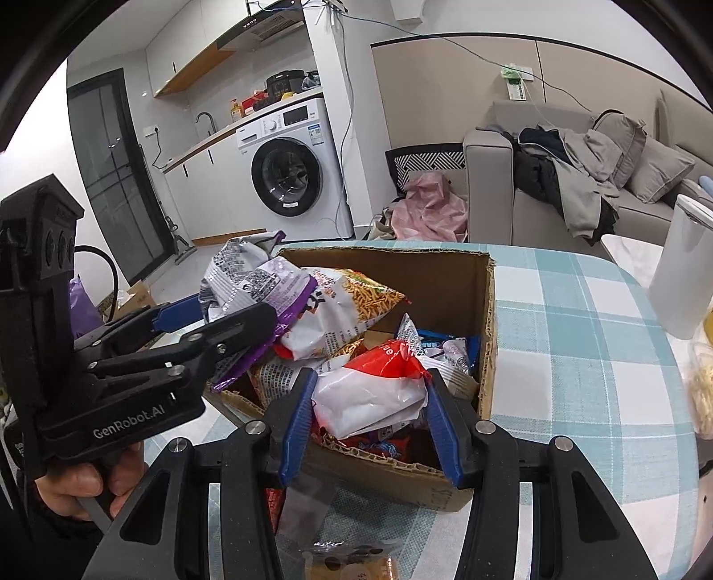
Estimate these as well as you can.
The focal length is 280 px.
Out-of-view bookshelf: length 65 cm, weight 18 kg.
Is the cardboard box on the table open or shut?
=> Open
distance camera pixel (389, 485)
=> about 0.13m
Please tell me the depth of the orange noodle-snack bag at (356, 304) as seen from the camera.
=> about 0.16m
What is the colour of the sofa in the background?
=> Grey
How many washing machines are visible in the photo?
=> There is one washing machine visible.
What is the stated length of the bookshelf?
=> 65 cm
